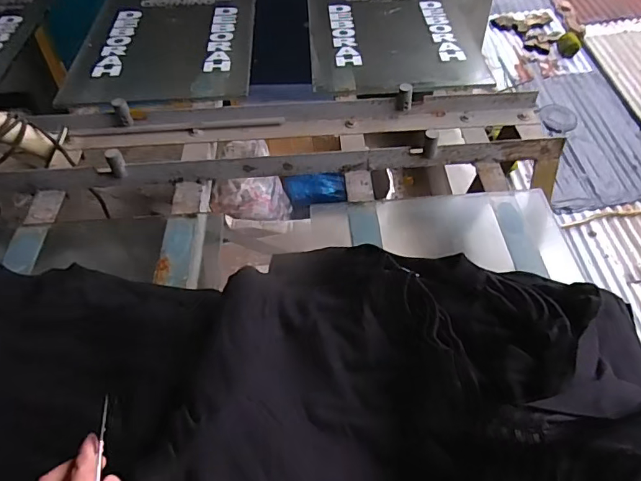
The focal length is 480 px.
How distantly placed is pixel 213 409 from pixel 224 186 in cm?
125.0

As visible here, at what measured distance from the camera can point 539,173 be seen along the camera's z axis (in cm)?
88.3

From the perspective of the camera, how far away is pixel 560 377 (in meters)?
0.449

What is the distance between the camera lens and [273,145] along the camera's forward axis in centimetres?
192.9

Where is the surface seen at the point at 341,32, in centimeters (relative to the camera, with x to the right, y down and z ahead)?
(5.7, -54.4, 123.2)

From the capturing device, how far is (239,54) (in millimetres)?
1181

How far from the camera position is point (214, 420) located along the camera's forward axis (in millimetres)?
487

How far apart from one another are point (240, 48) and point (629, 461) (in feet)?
3.765

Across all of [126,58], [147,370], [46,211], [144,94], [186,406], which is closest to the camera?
[186,406]

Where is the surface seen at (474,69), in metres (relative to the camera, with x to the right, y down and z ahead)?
(0.363, -0.404, 1.090)

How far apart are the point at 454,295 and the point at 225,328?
0.937 ft

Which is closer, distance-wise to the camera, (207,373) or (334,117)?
(207,373)

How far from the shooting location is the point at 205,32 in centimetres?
125.0

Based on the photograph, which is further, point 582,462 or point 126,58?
point 126,58

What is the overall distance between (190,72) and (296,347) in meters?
0.816

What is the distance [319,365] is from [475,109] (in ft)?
2.239

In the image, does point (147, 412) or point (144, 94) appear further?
point (144, 94)

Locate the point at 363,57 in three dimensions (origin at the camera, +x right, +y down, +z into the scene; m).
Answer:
(0.107, -0.445, 1.140)

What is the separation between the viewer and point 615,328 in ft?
1.994

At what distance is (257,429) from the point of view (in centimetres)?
48.4

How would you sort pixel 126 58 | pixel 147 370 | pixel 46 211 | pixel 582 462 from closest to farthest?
pixel 582 462 < pixel 147 370 < pixel 46 211 < pixel 126 58

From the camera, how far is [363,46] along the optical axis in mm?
1180

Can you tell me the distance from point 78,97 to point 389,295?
912mm
